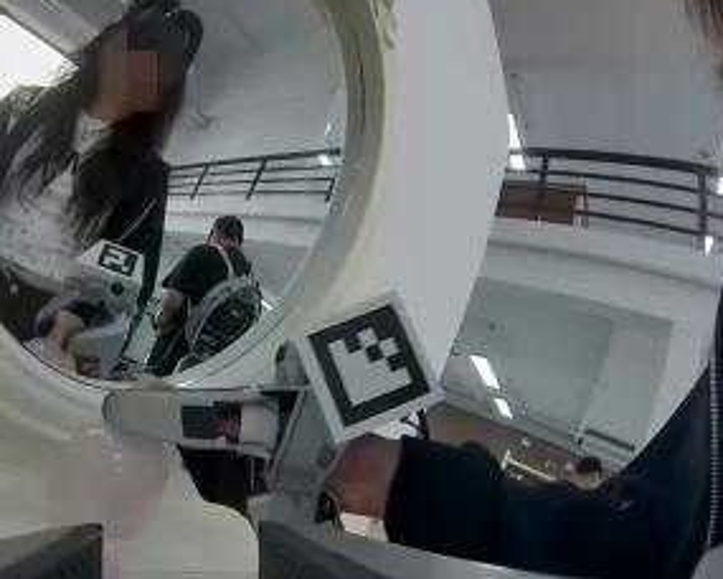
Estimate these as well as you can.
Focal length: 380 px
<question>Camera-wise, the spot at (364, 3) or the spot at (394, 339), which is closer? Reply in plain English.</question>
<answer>Of the spot at (364, 3) and the spot at (394, 339), the shallower in depth is the spot at (394, 339).</answer>
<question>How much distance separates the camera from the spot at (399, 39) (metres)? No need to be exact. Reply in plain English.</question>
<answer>The camera sees the spot at (399, 39) at a depth of 0.53 meters.</answer>
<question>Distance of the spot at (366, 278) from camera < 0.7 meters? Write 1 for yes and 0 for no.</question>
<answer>1</answer>
